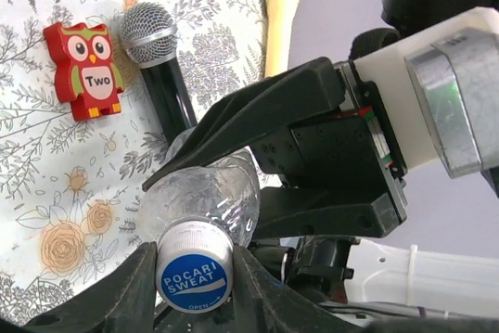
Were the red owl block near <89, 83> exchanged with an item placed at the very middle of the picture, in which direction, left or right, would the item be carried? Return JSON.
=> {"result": "left"}
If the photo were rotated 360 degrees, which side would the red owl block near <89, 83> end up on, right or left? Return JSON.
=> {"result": "left"}
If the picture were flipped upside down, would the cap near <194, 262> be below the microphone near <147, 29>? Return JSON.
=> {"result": "no"}
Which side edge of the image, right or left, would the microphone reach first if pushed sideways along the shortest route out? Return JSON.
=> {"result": "left"}
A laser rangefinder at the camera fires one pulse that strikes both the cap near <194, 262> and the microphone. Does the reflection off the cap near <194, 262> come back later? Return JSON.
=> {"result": "no"}
